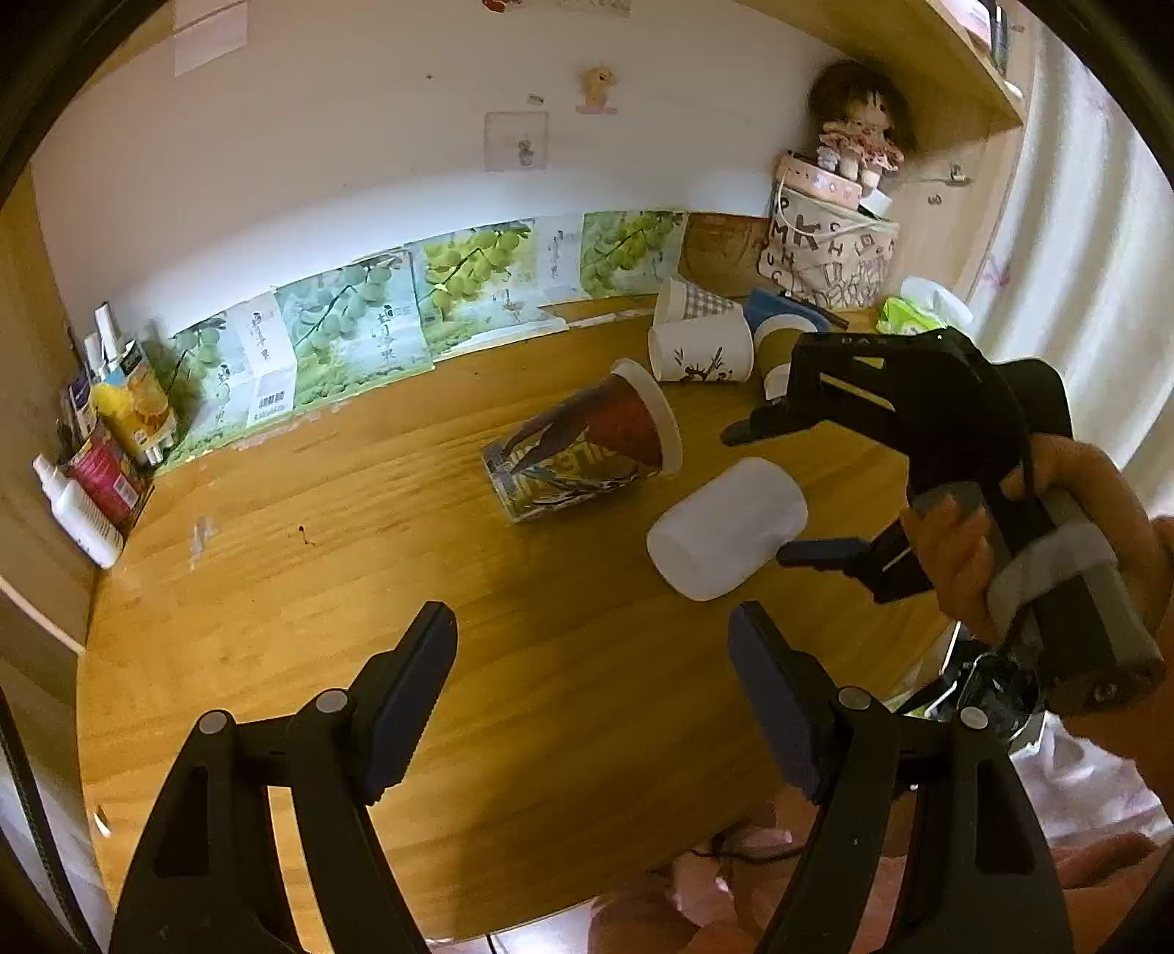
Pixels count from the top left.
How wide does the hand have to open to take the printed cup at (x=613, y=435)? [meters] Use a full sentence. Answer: To grasp the printed cup at (x=613, y=435), the gripper must open about 0.063 m.
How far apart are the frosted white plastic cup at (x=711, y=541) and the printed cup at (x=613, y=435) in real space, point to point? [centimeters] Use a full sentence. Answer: The Euclidean distance from the frosted white plastic cup at (x=711, y=541) to the printed cup at (x=613, y=435) measures 8.4 cm.
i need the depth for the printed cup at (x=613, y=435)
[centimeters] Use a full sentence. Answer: The estimated depth of the printed cup at (x=613, y=435) from the camera is 26.6 cm.
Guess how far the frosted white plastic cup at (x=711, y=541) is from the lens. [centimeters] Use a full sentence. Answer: The depth of the frosted white plastic cup at (x=711, y=541) is 24.3 cm.
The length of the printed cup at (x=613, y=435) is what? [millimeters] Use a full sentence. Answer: The maximum extent of the printed cup at (x=613, y=435) is roughly 115 mm.
